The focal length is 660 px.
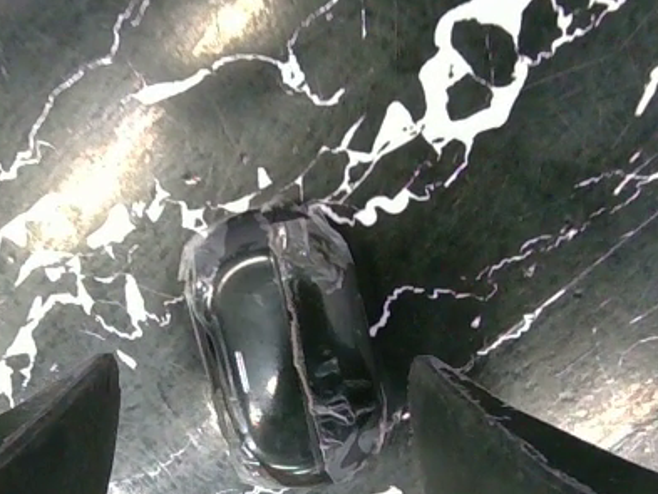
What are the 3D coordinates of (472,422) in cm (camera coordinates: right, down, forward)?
(2.2, 2.7, 10.2)

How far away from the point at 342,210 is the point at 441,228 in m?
0.024

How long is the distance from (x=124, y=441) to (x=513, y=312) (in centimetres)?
10.9

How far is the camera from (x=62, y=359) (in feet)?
0.574

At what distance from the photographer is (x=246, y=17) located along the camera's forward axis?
6.08 inches

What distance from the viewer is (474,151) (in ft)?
0.505

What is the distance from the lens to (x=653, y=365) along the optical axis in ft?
0.515

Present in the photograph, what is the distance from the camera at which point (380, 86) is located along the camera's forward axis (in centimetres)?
15.4

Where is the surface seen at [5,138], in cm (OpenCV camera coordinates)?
(-8.5, -2.9, 16.6)

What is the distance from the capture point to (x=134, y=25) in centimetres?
15.8

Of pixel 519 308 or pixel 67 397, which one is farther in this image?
pixel 519 308

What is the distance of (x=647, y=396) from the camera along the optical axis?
0.519 feet

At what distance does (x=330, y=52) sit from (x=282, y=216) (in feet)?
0.133

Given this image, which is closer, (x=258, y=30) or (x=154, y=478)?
(x=258, y=30)

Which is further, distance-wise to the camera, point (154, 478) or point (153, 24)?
point (154, 478)

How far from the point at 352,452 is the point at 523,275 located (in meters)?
0.057

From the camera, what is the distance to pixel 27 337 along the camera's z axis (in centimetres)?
17.5

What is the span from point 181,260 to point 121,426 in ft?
0.180

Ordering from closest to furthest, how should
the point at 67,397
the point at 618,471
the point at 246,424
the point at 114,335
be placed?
the point at 618,471 < the point at 67,397 < the point at 246,424 < the point at 114,335

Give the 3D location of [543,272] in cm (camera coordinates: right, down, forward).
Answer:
(4.9, 0.6, 15.7)

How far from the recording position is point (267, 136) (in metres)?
0.158

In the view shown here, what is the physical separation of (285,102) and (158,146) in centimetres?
3.4

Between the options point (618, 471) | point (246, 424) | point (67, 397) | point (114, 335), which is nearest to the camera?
point (618, 471)
